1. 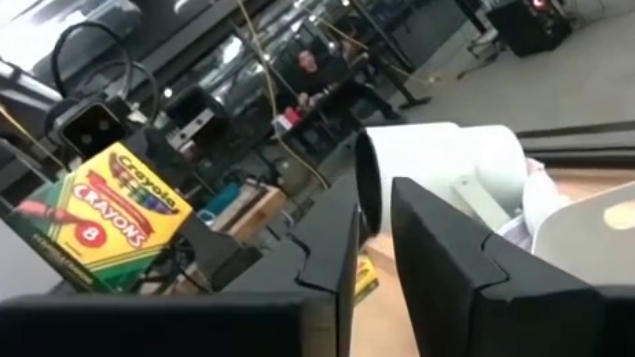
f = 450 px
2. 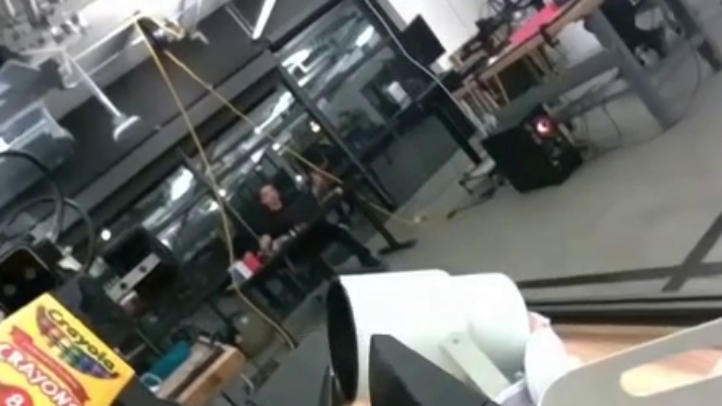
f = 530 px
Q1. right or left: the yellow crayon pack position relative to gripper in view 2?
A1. Left

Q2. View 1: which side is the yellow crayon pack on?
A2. Left

